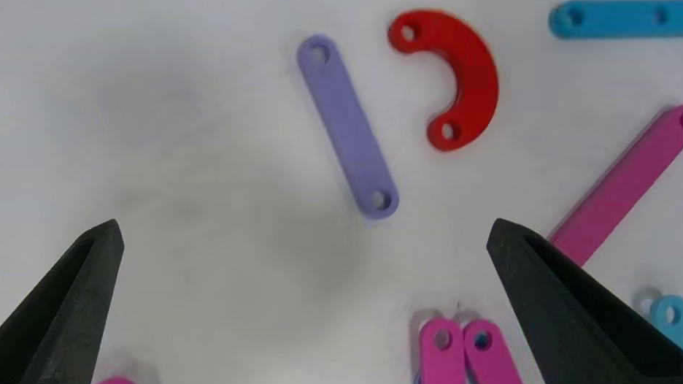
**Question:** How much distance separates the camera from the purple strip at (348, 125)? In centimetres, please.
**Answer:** Somewhere near 21.2cm.

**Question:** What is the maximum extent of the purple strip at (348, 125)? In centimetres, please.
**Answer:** 8.8cm end to end.

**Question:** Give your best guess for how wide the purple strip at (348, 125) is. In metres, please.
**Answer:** Close to 0.019m.

